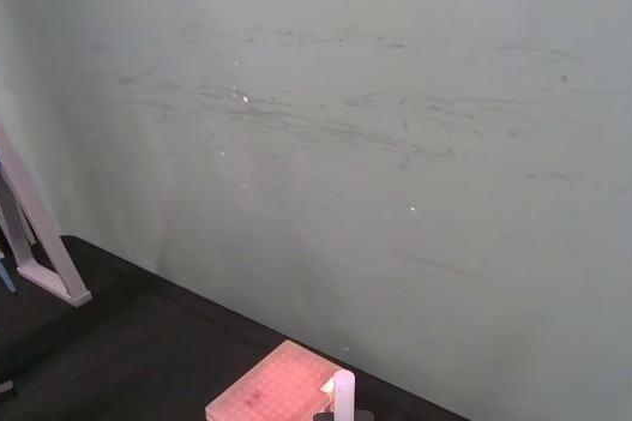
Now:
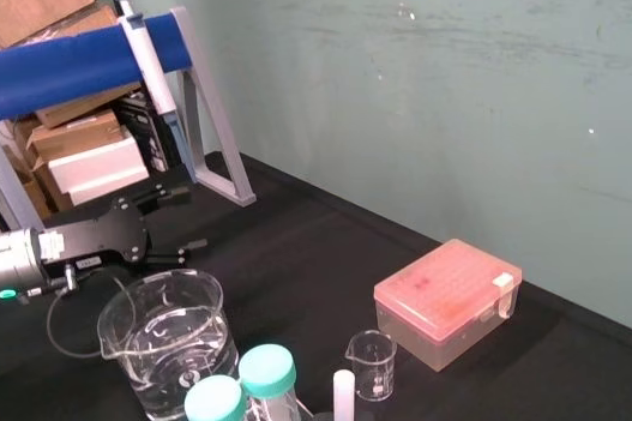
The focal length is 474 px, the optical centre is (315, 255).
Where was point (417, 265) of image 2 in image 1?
[250, 376]
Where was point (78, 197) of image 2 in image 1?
out of view
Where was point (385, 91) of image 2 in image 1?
[229, 167]
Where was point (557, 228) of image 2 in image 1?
[397, 293]
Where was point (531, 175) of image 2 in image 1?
[369, 247]
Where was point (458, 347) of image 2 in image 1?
out of view
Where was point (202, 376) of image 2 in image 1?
out of view
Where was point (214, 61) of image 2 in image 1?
[51, 128]
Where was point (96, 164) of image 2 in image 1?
out of view
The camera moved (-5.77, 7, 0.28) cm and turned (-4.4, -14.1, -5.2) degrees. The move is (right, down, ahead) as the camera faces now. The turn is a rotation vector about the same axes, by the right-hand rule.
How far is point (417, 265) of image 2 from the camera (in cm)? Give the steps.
Match in image 1: (250, 376)
Lens distortion: small
Corrected for the turn = (250, 376) rotated by (4.4, 14.1, 5.2) degrees = (358, 336)
Shift in y = 336 - 265 = 71 px
Pixels from centre = 336 - 255 = 81 px
Depth = (focal length * move down - pixels from centre * move ahead) / shift = (474 * 7 - 81 * 0.28) / 71 = (3318 - 22.68) / 71 = 3295.32 / 71 = 46.4 cm
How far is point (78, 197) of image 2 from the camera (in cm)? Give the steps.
Match in image 1: out of view, so can't triangulate
Estimated depth ≈ 173.5 cm
